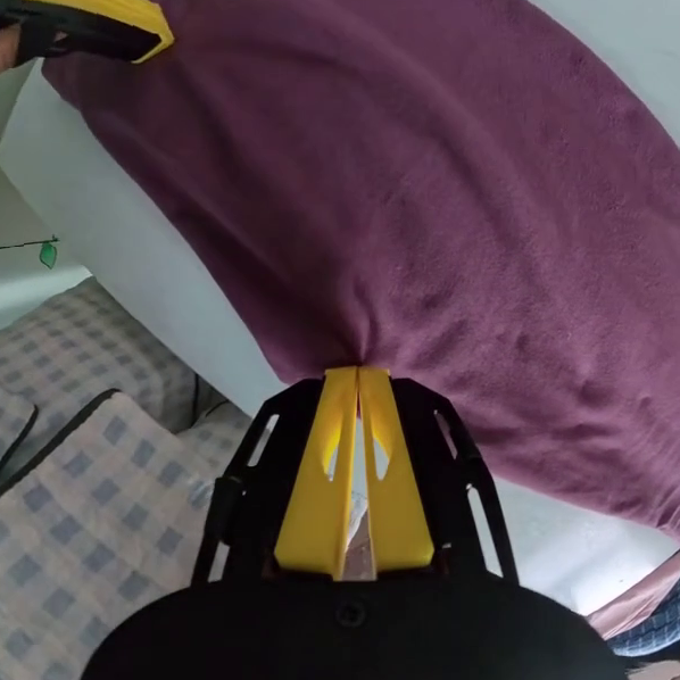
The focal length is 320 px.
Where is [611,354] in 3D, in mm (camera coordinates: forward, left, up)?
(171, -187, -6)

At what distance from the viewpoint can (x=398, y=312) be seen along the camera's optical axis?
0.638ft

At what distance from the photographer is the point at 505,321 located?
18.2 cm

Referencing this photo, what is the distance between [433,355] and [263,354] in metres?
0.117

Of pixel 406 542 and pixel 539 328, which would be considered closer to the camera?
pixel 406 542

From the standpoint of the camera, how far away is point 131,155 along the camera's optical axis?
0.189 metres

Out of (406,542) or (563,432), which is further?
(563,432)

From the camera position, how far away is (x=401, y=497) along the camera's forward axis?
0.225 feet

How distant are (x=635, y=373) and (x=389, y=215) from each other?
20.8cm

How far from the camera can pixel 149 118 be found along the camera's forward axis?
174mm

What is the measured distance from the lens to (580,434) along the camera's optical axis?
200mm

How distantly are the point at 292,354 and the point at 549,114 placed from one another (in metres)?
0.221

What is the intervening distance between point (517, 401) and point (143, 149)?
0.326 meters

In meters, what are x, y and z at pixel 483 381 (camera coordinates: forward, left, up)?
(0.199, -0.097, -0.027)

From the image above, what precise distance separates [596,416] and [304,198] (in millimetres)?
261

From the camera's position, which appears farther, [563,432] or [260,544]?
[563,432]

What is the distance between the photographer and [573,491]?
0.697ft

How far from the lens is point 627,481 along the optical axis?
200mm

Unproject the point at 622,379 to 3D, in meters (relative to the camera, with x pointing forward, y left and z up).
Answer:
(0.174, -0.206, -0.024)

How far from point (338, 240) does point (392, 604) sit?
0.585 ft

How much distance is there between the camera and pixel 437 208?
0.168 meters
